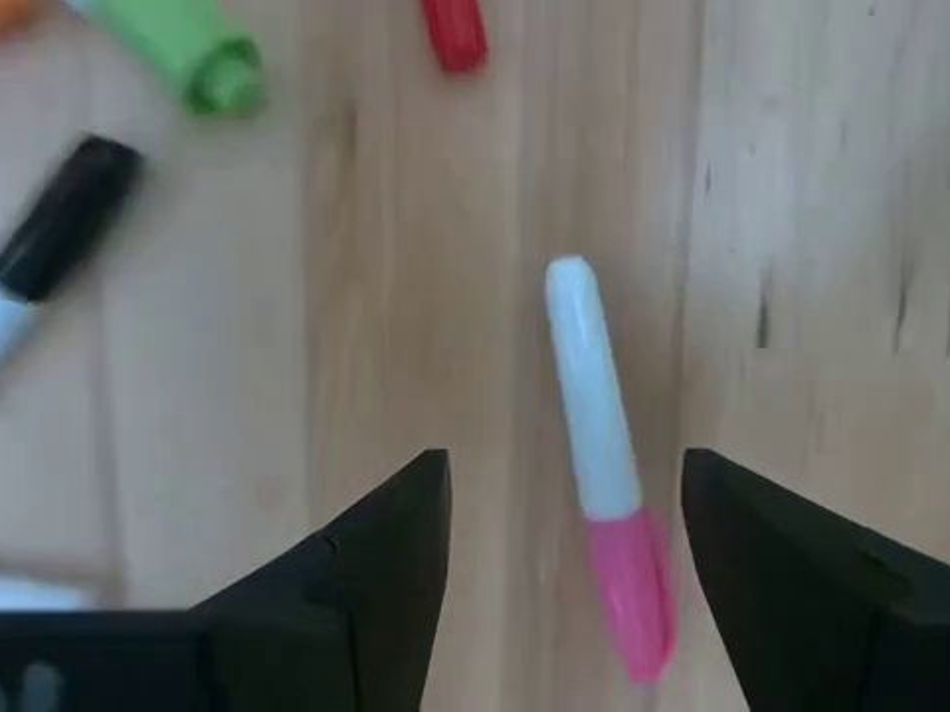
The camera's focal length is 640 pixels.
In the gripper frame, what is the left/right and up/down move toward the pink-capped marker @ 600,475 in centimeters?
Right: 0.8 cm, down: 0.8 cm.

